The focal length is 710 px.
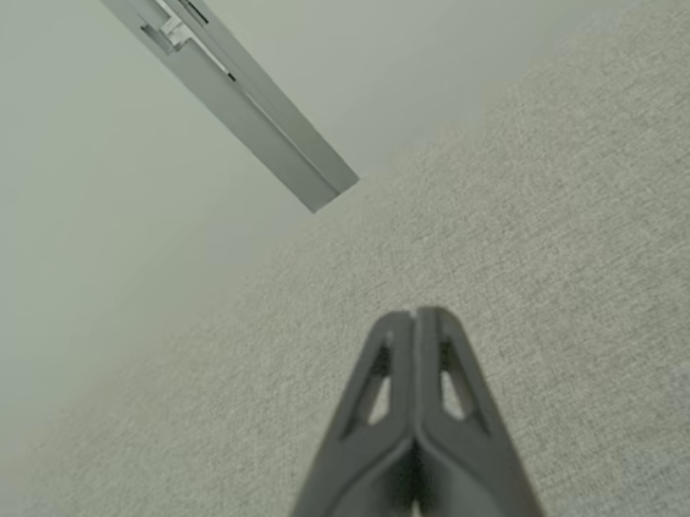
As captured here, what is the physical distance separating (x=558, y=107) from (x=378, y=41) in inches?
15.98

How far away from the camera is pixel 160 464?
1.190ft

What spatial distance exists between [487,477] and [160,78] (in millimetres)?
740

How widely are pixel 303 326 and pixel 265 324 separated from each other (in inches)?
1.56

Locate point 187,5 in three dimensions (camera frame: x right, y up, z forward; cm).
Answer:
(-15.3, 24.7, 70.8)

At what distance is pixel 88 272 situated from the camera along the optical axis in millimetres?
890

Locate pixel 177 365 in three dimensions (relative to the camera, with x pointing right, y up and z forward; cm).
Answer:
(-10.2, -6.6, 43.9)

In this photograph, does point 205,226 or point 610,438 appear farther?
point 205,226

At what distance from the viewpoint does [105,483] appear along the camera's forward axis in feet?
1.28

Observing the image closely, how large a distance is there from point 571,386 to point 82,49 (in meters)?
0.66

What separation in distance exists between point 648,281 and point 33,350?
0.90 m

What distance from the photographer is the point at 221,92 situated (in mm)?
757

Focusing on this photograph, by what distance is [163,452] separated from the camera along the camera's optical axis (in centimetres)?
36.9

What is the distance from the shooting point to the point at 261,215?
2.759 feet

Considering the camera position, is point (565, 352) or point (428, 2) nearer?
point (565, 352)

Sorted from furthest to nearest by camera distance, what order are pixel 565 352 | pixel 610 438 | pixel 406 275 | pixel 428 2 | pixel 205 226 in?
pixel 205 226
pixel 428 2
pixel 406 275
pixel 565 352
pixel 610 438

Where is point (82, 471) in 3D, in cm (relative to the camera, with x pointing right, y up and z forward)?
(-15.5, -12.7, 42.6)

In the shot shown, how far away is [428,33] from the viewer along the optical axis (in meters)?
0.71

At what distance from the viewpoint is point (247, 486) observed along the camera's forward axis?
299mm

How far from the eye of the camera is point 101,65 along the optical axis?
0.74 m

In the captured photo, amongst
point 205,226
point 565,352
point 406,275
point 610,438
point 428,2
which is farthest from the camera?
point 205,226

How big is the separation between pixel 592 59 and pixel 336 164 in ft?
1.51

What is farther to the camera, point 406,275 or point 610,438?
point 406,275
